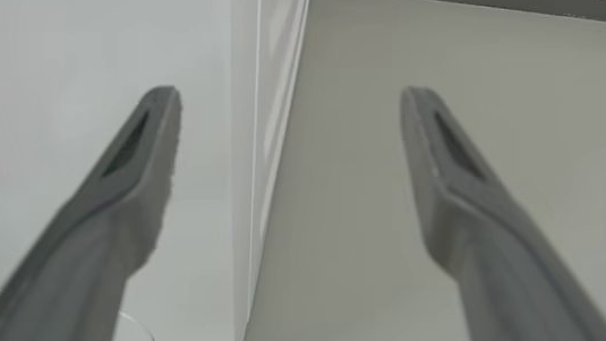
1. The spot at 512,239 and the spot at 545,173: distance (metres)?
The spot at 512,239 and the spot at 545,173 are 0.615 meters apart.
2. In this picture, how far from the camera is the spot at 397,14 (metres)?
The image puts the spot at 397,14 at a depth of 0.812 meters.
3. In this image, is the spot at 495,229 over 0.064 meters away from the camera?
Yes
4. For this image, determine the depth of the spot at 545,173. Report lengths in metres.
From where the picture was taken, the spot at 545,173 is about 0.645 meters away.
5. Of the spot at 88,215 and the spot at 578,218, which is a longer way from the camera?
In this photo, of the spot at 88,215 and the spot at 578,218, the more distant one is the spot at 578,218.
